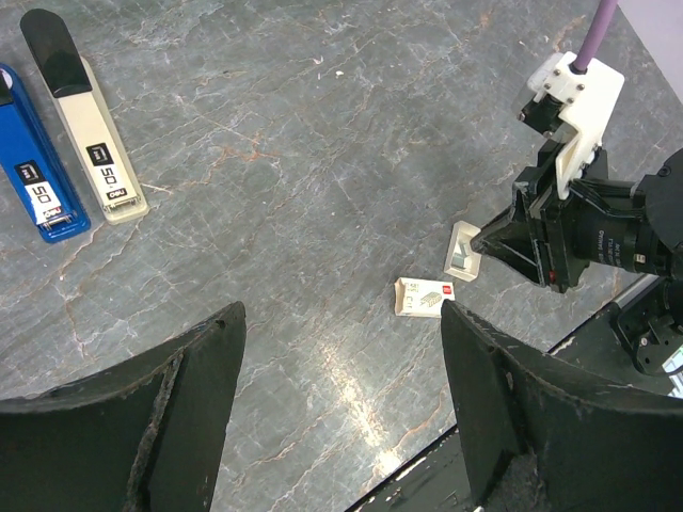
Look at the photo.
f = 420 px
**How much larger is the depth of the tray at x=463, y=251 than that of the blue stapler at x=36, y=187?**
roughly 13.1 centimetres

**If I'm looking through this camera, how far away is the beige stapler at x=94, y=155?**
roughly 29.4 centimetres

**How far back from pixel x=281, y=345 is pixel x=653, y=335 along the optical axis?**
roughly 11.4 centimetres

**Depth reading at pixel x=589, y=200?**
roughly 26.5 centimetres

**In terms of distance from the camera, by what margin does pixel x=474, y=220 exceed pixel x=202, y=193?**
roughly 8.2 centimetres

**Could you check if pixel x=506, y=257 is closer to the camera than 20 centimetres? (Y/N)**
N

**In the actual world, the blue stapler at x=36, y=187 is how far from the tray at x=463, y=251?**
roughly 35.1 centimetres

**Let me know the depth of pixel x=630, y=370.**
roughly 44.5 centimetres

